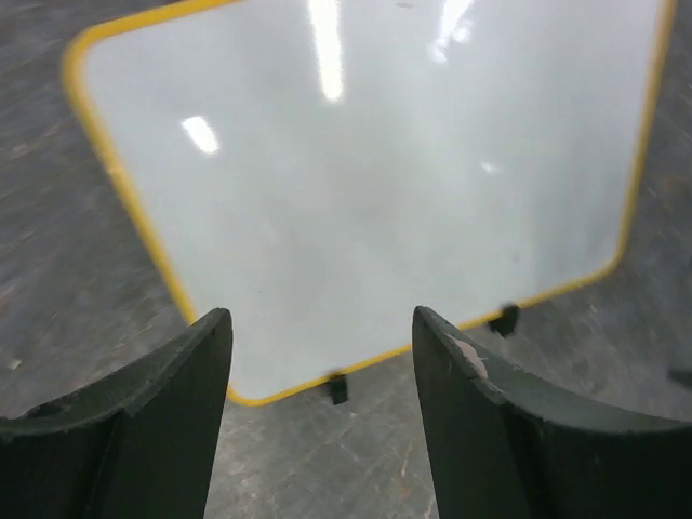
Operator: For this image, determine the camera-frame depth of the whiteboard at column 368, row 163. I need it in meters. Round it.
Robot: Its depth is about 0.29 m.
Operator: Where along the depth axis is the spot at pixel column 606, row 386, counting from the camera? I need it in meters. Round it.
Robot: Roughly 0.43 m from the viewpoint.
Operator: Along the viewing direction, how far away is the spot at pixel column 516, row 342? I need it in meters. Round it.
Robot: Around 0.43 m.
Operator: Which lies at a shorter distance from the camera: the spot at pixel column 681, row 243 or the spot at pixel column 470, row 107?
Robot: The spot at pixel column 470, row 107 is the nearer one.
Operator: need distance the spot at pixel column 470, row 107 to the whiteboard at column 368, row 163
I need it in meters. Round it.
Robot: I get 0.07 m.
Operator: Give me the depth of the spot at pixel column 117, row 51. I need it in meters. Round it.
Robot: The depth is 0.22 m.
